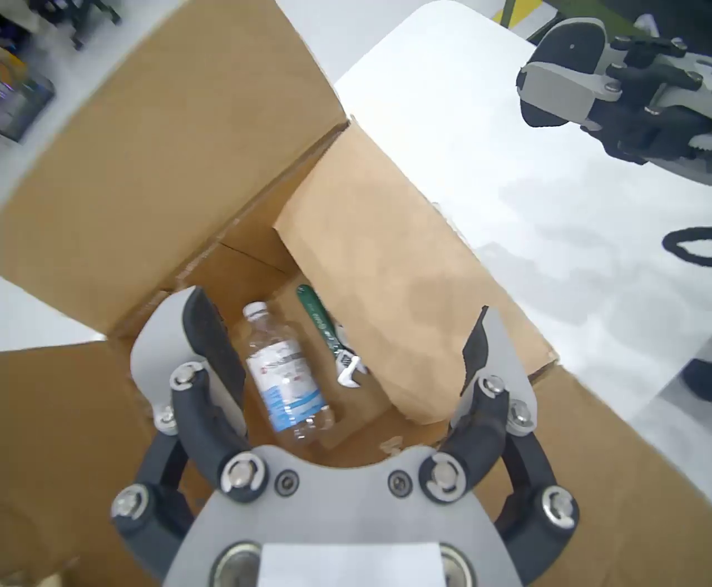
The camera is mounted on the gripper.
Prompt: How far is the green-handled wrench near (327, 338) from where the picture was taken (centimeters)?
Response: The green-handled wrench near (327, 338) sits about 35.5 centimetres away.

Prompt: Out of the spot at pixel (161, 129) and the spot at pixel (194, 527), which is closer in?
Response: I'd say the spot at pixel (194, 527).

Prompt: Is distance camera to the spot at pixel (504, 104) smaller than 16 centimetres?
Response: no

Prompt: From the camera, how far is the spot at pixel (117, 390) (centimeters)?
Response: It's about 22.2 centimetres away.

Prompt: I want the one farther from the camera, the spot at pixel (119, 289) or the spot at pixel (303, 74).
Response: The more distant is the spot at pixel (119, 289).

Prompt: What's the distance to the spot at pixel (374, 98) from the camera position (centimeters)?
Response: The camera is 38.3 centimetres from the spot at pixel (374, 98).

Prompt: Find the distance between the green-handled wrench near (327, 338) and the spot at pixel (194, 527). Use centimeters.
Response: About 30.3 centimetres apart.

